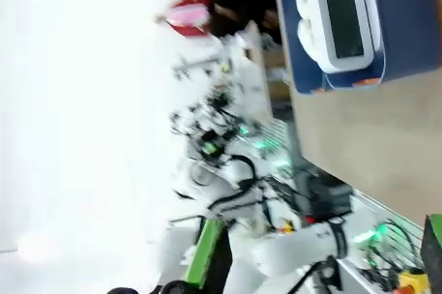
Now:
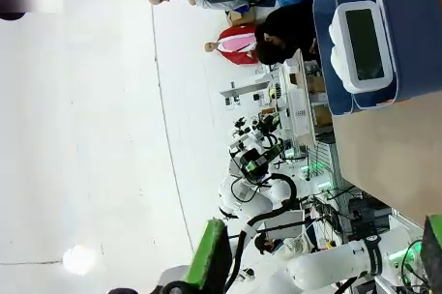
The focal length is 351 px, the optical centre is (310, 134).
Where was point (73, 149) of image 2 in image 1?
[23, 130]
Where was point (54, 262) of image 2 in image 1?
[8, 251]
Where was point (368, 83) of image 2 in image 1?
[347, 62]
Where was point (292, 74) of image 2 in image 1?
[247, 50]
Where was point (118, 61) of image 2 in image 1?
[68, 37]
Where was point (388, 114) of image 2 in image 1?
[360, 95]
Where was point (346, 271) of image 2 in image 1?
[312, 256]
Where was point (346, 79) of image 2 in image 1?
[322, 57]
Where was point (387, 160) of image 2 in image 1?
[355, 141]
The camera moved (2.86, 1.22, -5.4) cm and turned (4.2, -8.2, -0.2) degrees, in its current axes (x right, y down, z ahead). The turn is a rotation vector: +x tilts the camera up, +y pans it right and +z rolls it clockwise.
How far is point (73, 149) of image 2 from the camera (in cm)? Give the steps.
In image 1: (23, 130)
Lens distortion: too large to triangulate
Depth ≈ 420.2 cm
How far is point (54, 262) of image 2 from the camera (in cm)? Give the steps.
In image 1: (8, 251)
Lens distortion: too large to triangulate
Depth ≈ 411.9 cm
